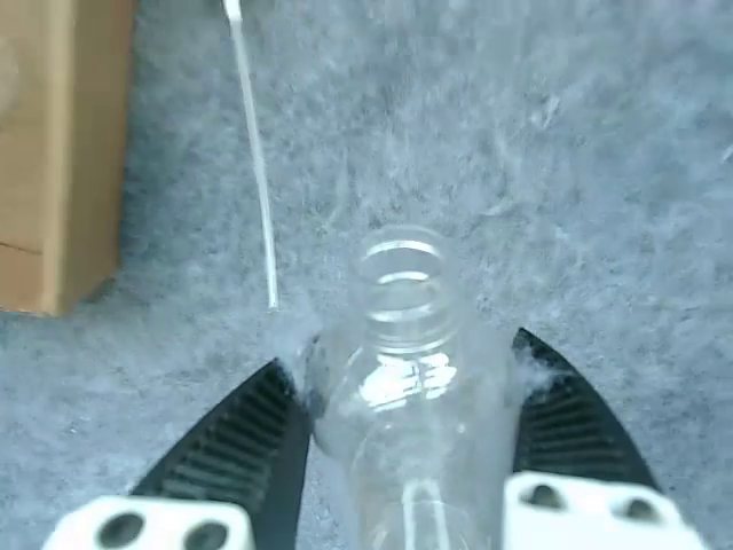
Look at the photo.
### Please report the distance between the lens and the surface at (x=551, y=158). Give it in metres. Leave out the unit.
0.178

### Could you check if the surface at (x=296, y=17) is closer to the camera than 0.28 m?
Yes

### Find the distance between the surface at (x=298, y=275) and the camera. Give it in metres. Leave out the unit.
0.201

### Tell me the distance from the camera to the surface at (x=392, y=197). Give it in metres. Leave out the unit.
0.187

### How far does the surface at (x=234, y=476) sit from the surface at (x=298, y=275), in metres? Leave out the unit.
0.118

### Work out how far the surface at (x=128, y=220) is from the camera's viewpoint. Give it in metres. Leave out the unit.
0.197

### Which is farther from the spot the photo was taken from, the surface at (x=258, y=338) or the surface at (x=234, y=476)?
surface at (x=258, y=338)

